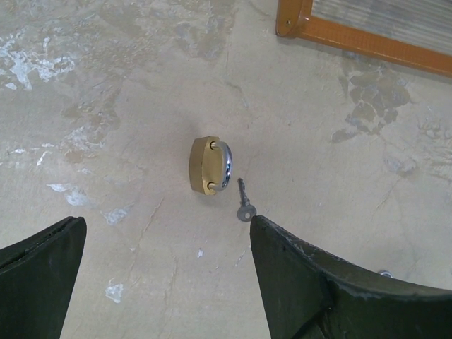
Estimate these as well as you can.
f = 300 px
Sideways distance, fingertips to the brass padlock?
(A) left: 3.0 cm
(B) right: 3.0 cm
(B)
Report the depth value at the brass padlock.
(A) 122.1 cm
(B) 24.6 cm
(C) 42.0 cm
(D) 71.6 cm
(B)
